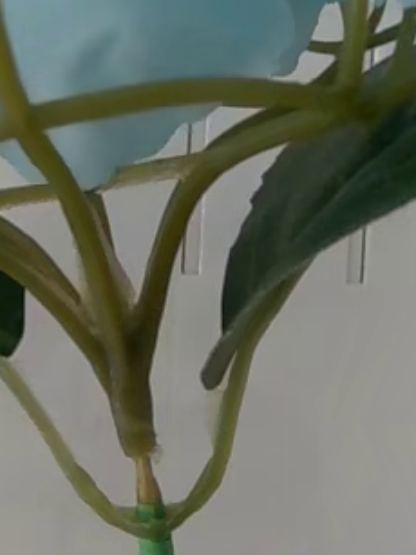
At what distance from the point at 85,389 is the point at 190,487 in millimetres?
42

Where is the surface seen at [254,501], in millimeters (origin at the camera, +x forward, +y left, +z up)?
(203, -13, -65)

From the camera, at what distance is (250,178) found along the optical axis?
21.0 centimetres

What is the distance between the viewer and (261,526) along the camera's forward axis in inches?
7.97

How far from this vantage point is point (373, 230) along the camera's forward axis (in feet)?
0.687

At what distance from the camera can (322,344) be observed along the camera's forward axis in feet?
0.678

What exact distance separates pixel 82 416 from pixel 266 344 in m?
0.058

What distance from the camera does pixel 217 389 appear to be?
20.8 cm

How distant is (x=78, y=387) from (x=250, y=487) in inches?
2.27

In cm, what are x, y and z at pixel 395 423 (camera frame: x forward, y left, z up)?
(20.5, -5.4, -4.2)

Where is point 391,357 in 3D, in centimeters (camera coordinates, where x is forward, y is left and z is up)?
(20.7, -5.3, -2.3)

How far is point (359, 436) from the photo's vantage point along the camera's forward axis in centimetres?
20.5

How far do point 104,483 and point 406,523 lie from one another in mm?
88

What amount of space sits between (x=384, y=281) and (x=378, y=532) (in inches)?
2.86

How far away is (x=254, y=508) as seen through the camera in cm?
20.3

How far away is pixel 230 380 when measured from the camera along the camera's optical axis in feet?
0.665

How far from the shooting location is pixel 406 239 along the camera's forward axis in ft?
0.683

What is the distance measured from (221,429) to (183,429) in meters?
0.011
